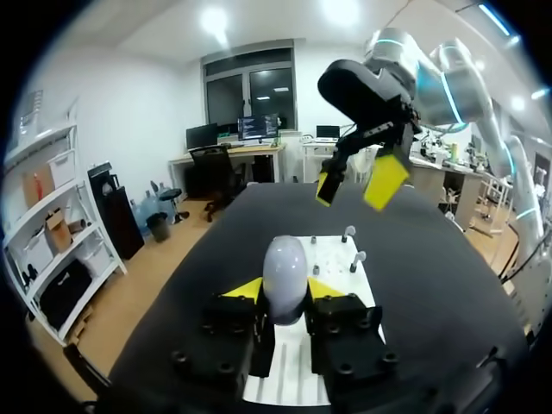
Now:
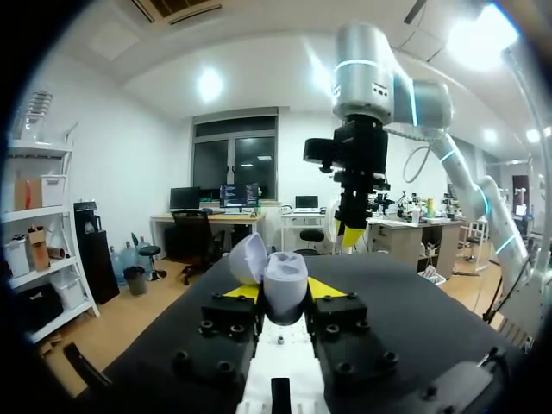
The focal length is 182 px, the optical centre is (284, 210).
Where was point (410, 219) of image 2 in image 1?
[433, 160]
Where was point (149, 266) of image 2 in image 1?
[172, 210]
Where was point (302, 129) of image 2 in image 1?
[320, 60]
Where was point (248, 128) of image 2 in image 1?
[262, 60]
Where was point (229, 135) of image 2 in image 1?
[243, 70]
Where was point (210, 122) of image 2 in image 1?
[221, 60]
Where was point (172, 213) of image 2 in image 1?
[191, 152]
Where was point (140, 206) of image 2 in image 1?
[156, 153]
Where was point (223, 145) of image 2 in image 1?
[237, 79]
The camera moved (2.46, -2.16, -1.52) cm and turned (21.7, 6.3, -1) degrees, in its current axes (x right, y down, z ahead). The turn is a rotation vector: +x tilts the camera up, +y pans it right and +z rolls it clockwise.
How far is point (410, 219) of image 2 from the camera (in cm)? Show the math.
Same point in image 1: (433, 160)
Lens distortion: too large to triangulate
Depth ≈ 147.2 cm
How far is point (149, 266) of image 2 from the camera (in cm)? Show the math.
Same point in image 1: (172, 210)
Lens distortion: too large to triangulate
Depth ≈ 170.0 cm
